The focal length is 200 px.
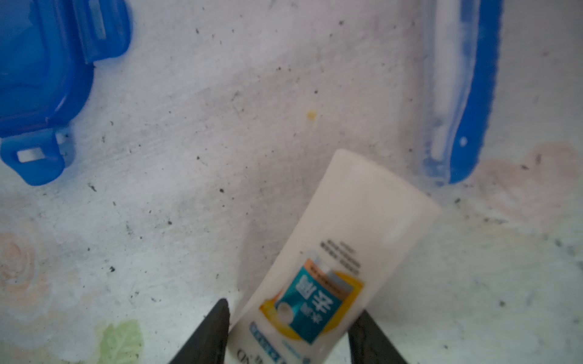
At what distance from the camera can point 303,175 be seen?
0.320ft

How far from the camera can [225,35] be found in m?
0.096

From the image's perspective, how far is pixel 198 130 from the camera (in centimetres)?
10.4

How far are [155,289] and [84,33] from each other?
132 mm

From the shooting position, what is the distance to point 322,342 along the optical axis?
7.6 centimetres

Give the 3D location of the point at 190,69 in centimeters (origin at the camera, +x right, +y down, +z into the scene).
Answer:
(-4.7, -5.6, 10.1)

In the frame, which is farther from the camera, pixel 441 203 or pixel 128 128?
pixel 128 128

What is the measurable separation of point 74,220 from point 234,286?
0.109 metres

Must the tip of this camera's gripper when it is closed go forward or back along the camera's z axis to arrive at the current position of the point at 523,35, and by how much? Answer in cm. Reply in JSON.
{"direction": "back", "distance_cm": 1.9}

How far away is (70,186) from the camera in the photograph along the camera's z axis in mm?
123

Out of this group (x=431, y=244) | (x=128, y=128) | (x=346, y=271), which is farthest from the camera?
(x=128, y=128)

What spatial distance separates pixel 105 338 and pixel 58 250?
0.203 ft

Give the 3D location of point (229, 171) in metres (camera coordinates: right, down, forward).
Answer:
(-0.029, -0.009, 0.104)

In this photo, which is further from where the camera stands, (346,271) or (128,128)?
(128,128)

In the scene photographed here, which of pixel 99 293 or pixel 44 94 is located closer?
pixel 44 94

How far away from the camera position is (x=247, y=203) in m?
0.104

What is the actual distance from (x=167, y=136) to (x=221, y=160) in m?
0.033

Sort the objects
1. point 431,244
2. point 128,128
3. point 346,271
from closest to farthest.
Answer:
point 346,271 < point 431,244 < point 128,128

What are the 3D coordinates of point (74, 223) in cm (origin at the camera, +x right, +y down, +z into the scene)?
(-13.1, 1.9, 12.6)

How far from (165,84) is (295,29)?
0.069 metres

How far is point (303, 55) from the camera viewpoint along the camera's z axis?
9.1 cm

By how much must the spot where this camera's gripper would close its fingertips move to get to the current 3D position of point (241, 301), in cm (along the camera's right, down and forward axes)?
(-2.5, 0.6, 1.7)

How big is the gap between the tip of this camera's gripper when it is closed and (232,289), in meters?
0.035

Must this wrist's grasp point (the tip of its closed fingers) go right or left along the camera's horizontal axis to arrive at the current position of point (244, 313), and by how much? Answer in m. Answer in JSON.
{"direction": "left", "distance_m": 0.018}

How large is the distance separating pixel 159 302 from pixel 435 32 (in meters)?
0.186

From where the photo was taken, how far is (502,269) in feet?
0.286

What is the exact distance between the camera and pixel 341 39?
88 mm
